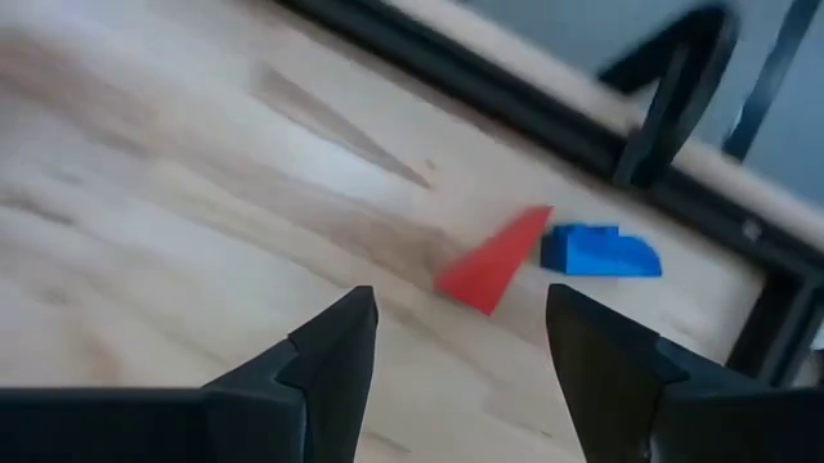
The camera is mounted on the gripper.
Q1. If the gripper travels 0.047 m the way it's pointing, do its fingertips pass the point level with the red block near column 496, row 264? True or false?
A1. false

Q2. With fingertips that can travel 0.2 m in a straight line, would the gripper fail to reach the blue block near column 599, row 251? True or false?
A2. false

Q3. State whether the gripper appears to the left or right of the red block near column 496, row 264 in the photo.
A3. left

